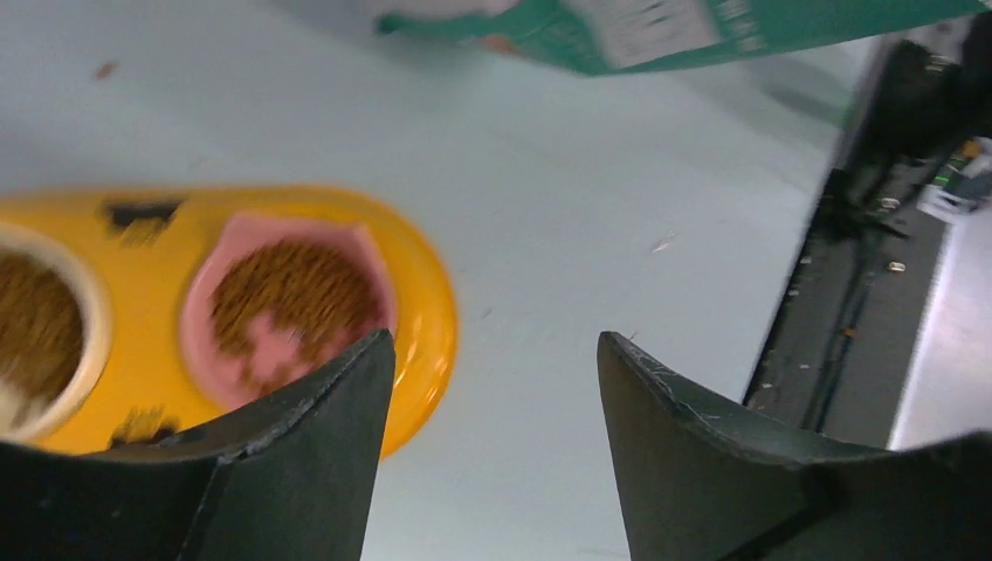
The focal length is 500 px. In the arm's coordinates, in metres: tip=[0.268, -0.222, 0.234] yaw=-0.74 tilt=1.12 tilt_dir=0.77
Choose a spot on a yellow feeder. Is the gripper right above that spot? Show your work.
Yellow feeder: pixel (125, 240)
Spot straight below the gripper: (455, 377)
Error right in the picture ≈ -0.212 m
Error up in the picture ≈ 0.080 m
Picture right, in the arm's axes = (cos(yaw), sin(yaw)) = (cos(-0.74), sin(-0.74)) = (0.738, -0.674)
Picture up, in the arm's axes = (-sin(yaw), cos(yaw)) = (0.674, 0.738)
Move = error right × picture right + error up × picture up = -0.212 × (0.738, -0.674) + 0.080 × (0.674, 0.738) = (-0.103, 0.202) m
Goal = tip + move = (0.268, -0.222) + (-0.103, 0.202) = (0.165, -0.020) m
Length of the move = √((-0.103)² + 0.202²) = 0.227 m
Lined up (within 0.02 m)? 0.227 ≥ 0.02, so no
